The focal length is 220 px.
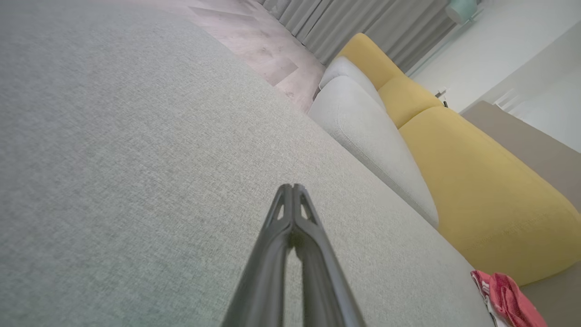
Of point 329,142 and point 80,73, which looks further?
point 329,142

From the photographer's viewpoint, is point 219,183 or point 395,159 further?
point 395,159

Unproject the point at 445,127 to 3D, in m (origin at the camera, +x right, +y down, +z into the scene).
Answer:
(0.856, -0.253, 1.202)

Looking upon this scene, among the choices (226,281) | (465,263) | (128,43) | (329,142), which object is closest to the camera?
(226,281)

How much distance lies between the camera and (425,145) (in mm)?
1230

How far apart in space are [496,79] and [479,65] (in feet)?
1.300

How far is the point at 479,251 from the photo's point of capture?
70.2cm

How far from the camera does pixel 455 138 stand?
3.544ft

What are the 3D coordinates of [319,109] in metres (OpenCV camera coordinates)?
(0.127, -0.277, 0.961)

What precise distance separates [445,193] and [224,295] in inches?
40.37

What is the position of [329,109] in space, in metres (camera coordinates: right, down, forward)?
(0.149, -0.242, 0.839)

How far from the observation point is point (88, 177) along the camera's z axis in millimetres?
126

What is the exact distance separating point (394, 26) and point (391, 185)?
10.778ft

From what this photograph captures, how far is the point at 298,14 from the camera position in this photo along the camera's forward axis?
123.30 inches

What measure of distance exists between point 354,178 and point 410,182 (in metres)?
0.488

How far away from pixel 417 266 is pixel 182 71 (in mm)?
389

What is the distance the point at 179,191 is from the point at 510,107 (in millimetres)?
2208

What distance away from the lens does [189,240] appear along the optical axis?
0.141 metres

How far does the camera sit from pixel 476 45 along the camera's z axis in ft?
6.892

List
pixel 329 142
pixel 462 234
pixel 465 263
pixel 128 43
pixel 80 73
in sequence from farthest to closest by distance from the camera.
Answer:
1. pixel 462 234
2. pixel 465 263
3. pixel 329 142
4. pixel 128 43
5. pixel 80 73

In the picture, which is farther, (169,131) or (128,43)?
(128,43)

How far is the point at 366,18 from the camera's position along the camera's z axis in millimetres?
3014

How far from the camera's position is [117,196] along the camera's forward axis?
12.9cm
